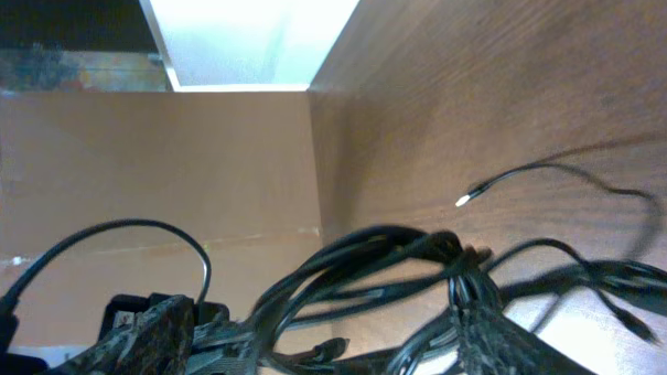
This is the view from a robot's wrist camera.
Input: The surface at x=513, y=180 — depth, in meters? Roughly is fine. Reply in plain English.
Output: From the viewpoint of this photo, the surface at x=513, y=180 is 0.34 m away.
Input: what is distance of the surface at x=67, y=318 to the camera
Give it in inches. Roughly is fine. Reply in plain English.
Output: Looking through the camera, the surface at x=67, y=318 is about 32 in away.
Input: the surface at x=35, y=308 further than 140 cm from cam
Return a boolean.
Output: false
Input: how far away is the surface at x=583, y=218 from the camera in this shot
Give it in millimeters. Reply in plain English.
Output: Looking through the camera, the surface at x=583, y=218 is about 272 mm away.
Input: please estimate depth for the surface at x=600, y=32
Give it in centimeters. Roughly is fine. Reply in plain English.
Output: Relative to the camera, the surface at x=600, y=32 sits at a depth of 25 cm.
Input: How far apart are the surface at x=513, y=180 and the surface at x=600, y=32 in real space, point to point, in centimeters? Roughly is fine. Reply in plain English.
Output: The segment joining the surface at x=513, y=180 and the surface at x=600, y=32 has a length of 14 cm.
